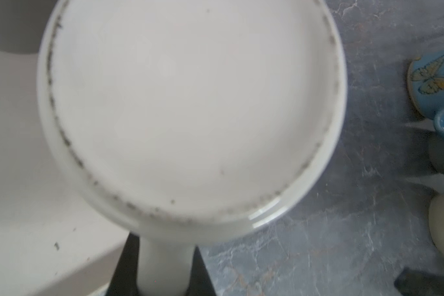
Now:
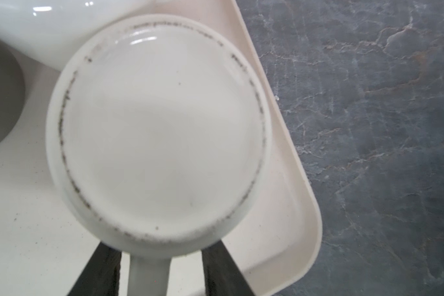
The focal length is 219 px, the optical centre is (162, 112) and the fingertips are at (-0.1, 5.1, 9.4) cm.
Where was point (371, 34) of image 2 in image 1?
[334, 5]
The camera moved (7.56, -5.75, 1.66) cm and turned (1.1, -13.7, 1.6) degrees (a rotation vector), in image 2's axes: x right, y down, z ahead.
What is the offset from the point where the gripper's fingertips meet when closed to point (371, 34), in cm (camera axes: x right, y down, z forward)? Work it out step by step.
Same point in image 1: (334, 5)
Lens distortion: small
Corrected for the turn = (334, 5) rotated by (-1.1, 13.7, -1.6) degrees = (433, -24)
Parallax in x = 433 - 371 = 62 px
Pixels from centre = 433 - 162 = 271 px
Depth = (focal length * move right - pixels from centre * move ahead) / parallax = (219 * 7.56 - 271 * 1.66) / 62 = (1655.64 - 449.86) / 62 = 1205.78 / 62 = 19.4 cm
Right of the camera ~ 18.5 cm
Down from the camera ~ -6.5 cm
From the fingertips = (right, down, depth) - fingertips = (18.5, -6.5, 19.4) - (-0.1, 5.1, 9.4) = (18.6, -11.6, 10.0) cm
If I closed now, would that point be between the fingertips? no
